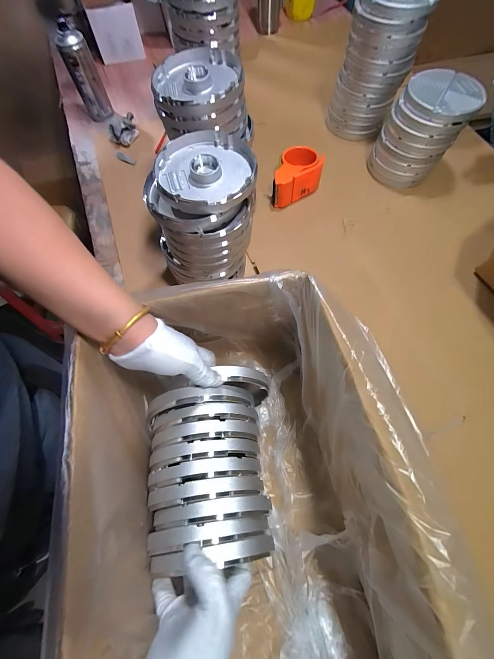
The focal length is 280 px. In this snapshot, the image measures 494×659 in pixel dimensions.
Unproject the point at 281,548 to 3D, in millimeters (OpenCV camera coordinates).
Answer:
(45, 293, 366)

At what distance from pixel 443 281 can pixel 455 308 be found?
2.22 inches

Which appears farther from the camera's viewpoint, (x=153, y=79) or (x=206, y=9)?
(x=206, y=9)

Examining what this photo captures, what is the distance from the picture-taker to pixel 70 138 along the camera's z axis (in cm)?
69.4

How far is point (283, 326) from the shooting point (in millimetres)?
400

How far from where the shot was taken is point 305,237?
2.014ft

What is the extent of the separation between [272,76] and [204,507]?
102.4cm

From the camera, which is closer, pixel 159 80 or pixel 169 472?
pixel 169 472

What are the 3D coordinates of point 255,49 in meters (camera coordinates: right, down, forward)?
(0.024, -0.828, 0.845)

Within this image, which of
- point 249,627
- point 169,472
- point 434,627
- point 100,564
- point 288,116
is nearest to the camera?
point 434,627

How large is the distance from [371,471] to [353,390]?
75 millimetres

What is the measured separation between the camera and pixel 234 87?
0.40 metres

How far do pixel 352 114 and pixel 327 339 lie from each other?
62.3 centimetres

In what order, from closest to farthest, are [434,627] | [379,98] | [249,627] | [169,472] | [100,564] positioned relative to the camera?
[434,627]
[100,564]
[169,472]
[249,627]
[379,98]

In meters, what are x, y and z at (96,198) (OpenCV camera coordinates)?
(-0.338, -0.292, 0.631)

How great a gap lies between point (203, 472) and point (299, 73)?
101.9 cm

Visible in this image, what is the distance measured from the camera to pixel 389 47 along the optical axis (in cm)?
53.6

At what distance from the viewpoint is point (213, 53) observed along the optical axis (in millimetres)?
430

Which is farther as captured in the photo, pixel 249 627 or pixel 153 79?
pixel 153 79

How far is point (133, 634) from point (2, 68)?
1.48 meters

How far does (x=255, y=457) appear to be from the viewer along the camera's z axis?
1.109 feet

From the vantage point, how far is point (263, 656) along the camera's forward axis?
1.076ft

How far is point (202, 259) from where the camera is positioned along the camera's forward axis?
1.365 feet
